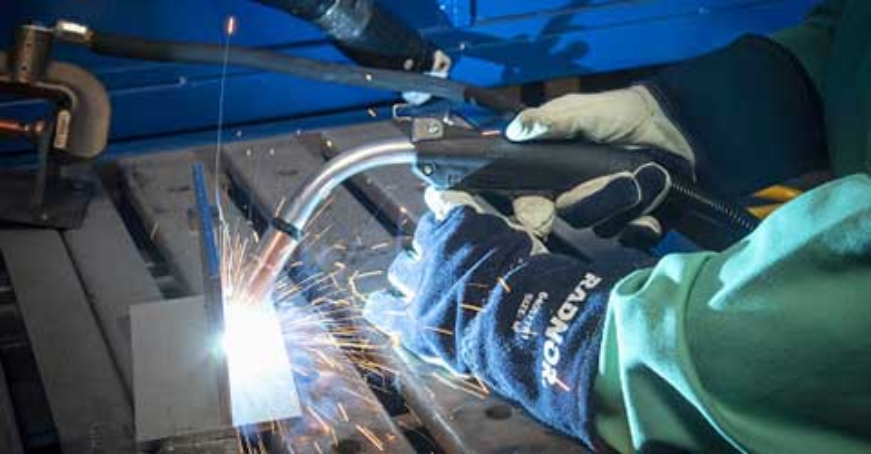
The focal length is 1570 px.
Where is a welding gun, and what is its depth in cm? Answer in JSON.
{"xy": [490, 177], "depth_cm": 110.7}
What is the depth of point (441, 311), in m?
1.01
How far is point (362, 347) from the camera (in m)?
1.05
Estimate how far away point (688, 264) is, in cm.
86.4
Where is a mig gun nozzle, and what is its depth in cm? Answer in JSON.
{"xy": [309, 206], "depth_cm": 108.0}
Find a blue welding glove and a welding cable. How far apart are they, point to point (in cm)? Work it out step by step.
Blue welding glove: pixel (690, 131), depth ≈ 119.5 cm
Welding cable: pixel (300, 68), depth ≈ 130.5 cm
Difference in the image plane ≈ 31.3 cm
Depth difference = 130.5 − 119.5 = 11.0 cm
Total distance = √(difference in the image plane² + depth difference²) = √(31.3² + 11.0²) = 33.2 cm
